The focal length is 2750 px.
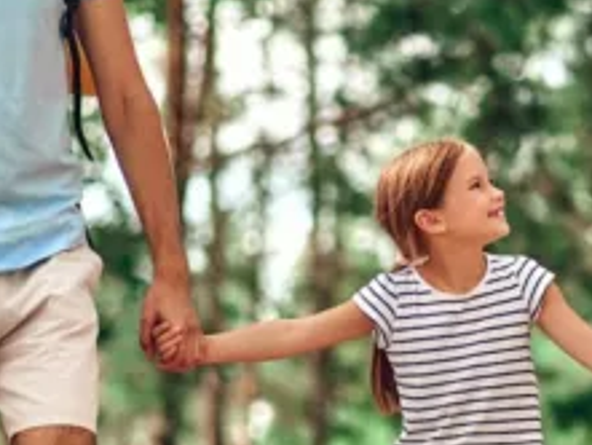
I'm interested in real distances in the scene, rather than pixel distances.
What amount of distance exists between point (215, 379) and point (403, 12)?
843cm

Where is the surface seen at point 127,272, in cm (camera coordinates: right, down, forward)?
(-128, 38, 2108)

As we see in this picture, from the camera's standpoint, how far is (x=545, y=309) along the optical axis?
723 centimetres

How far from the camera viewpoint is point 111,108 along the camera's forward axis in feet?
22.2

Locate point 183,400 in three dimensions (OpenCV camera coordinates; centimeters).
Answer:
(-108, 171, 2643)

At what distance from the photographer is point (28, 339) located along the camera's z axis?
6.32 m

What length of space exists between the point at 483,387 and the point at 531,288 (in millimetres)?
323

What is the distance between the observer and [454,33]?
19775mm

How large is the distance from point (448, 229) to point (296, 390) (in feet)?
98.7

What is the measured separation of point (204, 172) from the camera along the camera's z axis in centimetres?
2737

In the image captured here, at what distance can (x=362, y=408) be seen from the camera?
117 feet

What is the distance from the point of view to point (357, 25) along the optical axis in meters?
21.6

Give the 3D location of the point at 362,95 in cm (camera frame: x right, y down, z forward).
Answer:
(71, -135, 2914)

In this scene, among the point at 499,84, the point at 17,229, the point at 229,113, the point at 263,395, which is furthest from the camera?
the point at 263,395

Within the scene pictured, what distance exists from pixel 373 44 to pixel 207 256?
29.6 ft

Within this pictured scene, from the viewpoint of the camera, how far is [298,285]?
31.0m

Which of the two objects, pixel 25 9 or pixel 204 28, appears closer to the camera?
pixel 25 9

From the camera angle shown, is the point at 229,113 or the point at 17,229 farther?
the point at 229,113

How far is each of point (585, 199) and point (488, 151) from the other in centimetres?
494

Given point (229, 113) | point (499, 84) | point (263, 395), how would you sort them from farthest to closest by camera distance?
point (263, 395) → point (229, 113) → point (499, 84)

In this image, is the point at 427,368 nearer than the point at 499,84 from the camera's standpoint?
Yes

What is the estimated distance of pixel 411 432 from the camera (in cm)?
715

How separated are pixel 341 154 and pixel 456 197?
22252 millimetres
